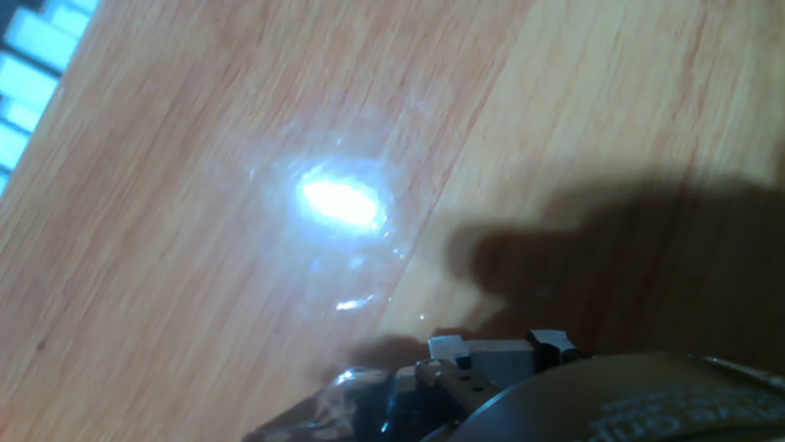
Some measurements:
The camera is twenty-three centimetres above the work surface.
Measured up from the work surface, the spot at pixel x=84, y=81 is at zero centimetres.
